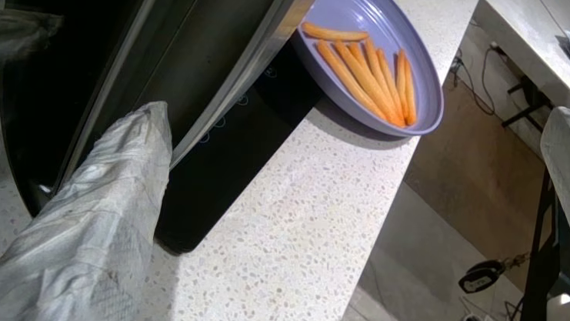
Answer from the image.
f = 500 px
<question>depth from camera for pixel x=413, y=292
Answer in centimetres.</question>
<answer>149.7 centimetres</answer>
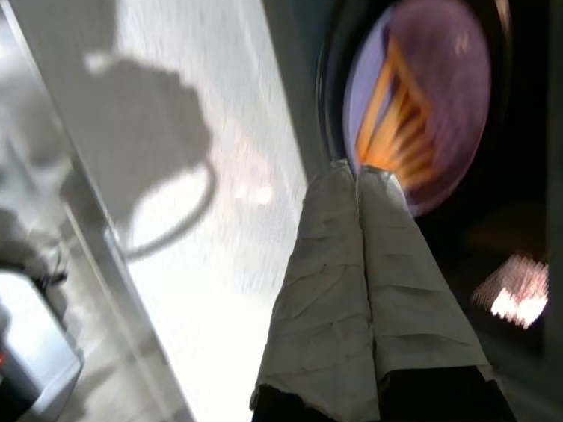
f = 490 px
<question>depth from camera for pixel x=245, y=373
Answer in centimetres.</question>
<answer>50.8 centimetres</answer>
